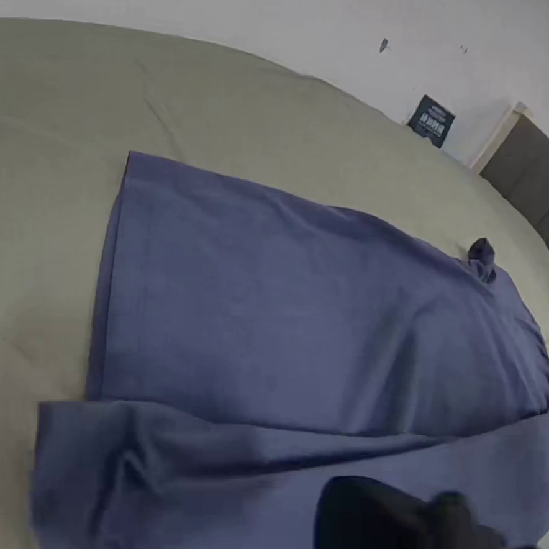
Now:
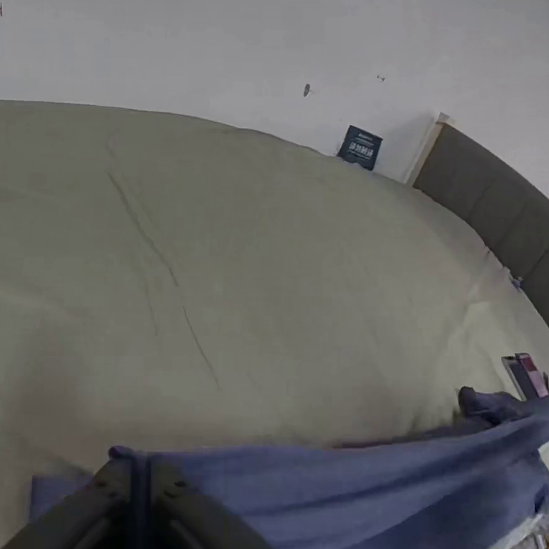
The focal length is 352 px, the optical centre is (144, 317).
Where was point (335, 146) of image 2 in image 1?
[405, 114]
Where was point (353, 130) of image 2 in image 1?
[426, 101]
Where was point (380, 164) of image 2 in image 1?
[449, 143]
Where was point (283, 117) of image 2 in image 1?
[352, 71]
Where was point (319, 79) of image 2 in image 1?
[397, 36]
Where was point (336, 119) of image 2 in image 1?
[411, 85]
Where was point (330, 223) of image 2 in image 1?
[425, 214]
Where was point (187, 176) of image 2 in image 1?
[256, 123]
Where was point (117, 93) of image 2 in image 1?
[158, 18]
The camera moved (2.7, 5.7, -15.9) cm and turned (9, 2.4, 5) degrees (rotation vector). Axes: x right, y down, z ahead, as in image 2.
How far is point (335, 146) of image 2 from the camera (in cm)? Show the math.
Match in image 1: (405, 114)
Lens distortion: too large to triangulate
Estimated depth ≈ 106.1 cm
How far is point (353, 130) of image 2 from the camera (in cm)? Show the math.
Match in image 1: (426, 101)
Lens distortion: too large to triangulate
Estimated depth ≈ 101.5 cm
